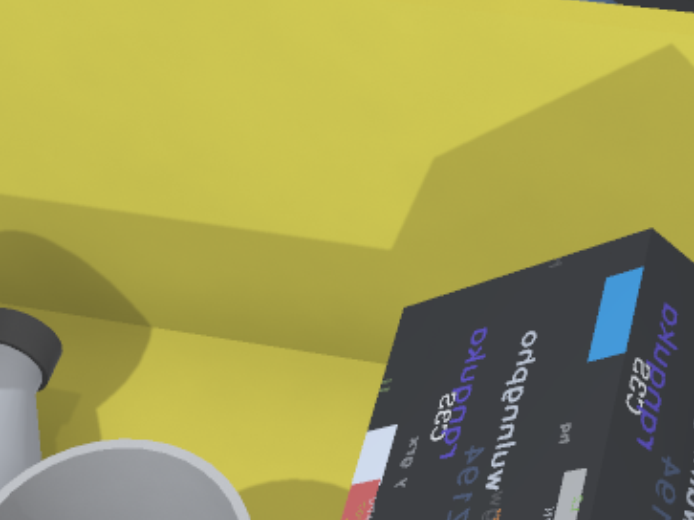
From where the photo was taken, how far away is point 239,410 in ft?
1.83

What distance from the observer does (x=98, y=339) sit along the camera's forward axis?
58.4 cm

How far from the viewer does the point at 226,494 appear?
425 millimetres

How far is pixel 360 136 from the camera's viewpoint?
477 millimetres

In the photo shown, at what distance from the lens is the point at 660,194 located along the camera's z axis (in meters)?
0.46

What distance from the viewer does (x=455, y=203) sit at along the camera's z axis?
1.602 feet

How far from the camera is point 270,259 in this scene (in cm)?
53.5

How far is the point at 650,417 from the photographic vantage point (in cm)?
33.2

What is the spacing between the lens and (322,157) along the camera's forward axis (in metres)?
0.49
